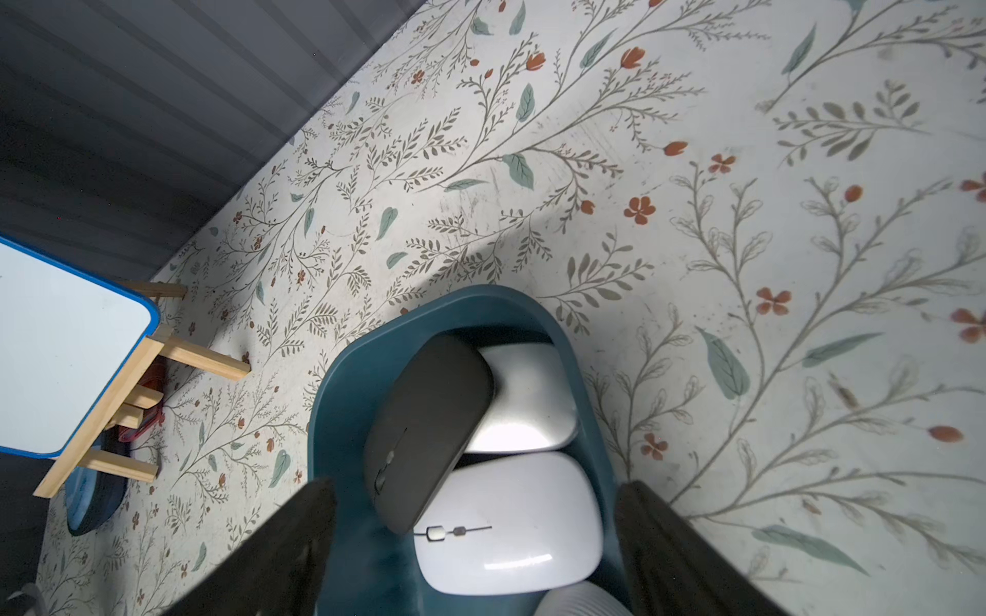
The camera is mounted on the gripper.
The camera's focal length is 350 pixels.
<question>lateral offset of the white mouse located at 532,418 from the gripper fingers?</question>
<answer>Right by 2.8 centimeters.</answer>
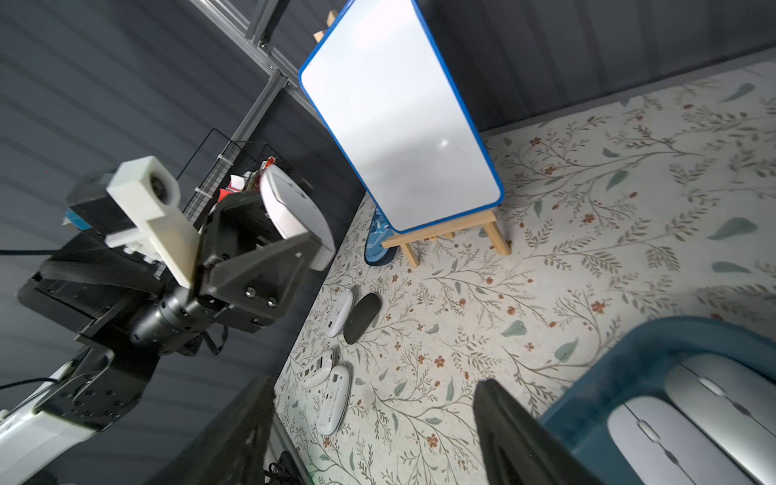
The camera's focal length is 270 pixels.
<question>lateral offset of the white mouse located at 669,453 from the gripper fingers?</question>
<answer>Right by 23.2 centimeters.</answer>
